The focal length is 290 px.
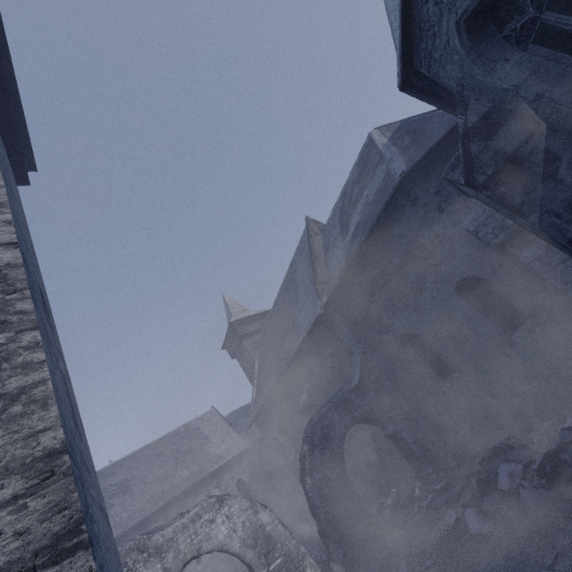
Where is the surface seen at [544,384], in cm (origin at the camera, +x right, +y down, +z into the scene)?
(684, 261, 756)

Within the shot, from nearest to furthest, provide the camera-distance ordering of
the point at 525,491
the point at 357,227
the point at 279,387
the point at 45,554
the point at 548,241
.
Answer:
1. the point at 45,554
2. the point at 548,241
3. the point at 525,491
4. the point at 357,227
5. the point at 279,387

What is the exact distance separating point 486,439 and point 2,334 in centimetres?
1182

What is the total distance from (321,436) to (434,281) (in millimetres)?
6504

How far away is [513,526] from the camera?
4.58 m

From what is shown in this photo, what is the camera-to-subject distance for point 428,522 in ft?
21.8

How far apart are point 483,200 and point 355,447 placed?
11890 millimetres

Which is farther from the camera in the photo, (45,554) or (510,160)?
(510,160)

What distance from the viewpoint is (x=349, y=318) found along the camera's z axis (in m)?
12.2

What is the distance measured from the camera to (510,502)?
513cm

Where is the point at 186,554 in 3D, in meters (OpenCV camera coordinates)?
(-2.80, 7.54, 8.03)

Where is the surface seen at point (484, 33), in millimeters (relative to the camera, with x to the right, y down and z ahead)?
(3208, -4073, 4613)

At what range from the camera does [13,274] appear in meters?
2.88

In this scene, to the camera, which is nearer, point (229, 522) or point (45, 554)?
point (45, 554)

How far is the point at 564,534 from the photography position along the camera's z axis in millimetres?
4098

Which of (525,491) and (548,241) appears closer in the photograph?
(548,241)

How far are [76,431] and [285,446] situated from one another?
15195 mm

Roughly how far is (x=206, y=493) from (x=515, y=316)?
87.2ft

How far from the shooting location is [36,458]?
6.54 feet

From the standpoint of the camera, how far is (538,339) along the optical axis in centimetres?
744

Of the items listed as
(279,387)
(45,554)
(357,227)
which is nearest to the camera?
(45,554)

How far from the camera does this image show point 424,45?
531 centimetres

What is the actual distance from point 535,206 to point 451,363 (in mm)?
6158
